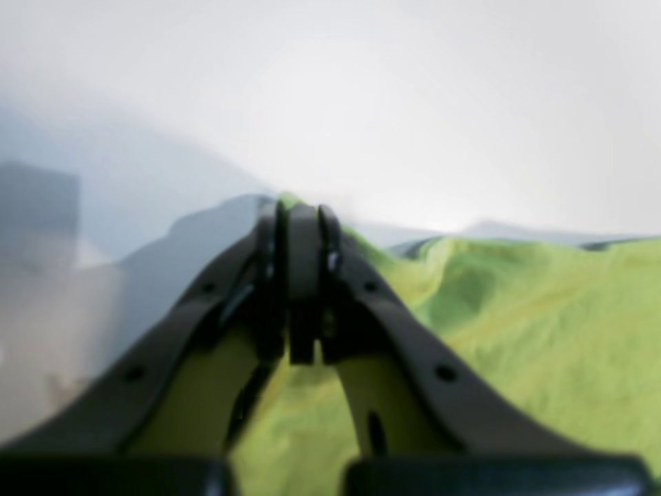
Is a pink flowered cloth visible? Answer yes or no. No
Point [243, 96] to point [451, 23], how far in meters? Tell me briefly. 0.082 metres
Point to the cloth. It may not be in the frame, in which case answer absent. [569, 324]
